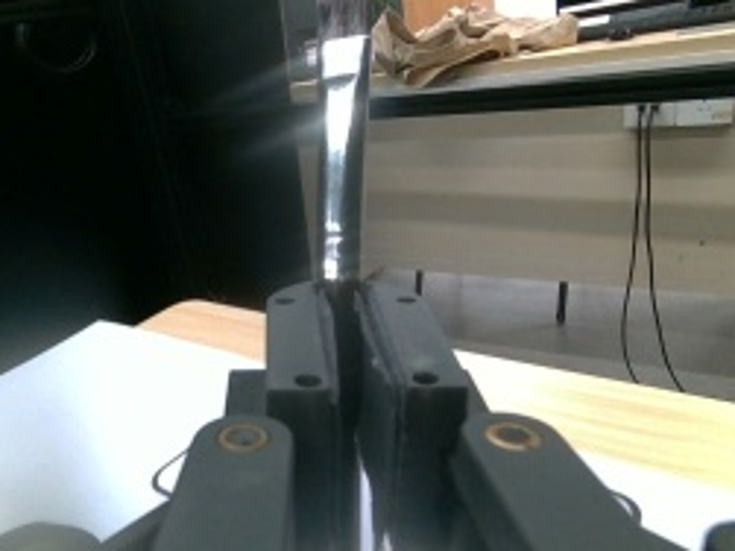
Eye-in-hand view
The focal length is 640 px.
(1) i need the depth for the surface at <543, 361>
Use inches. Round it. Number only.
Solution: 64
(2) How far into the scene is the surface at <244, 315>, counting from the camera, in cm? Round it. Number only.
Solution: 59
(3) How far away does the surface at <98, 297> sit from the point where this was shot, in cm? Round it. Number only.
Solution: 141
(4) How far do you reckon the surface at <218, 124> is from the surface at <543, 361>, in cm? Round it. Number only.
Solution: 96
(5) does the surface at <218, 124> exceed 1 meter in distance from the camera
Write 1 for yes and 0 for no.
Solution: 1
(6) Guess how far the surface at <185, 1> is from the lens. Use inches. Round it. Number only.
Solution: 51
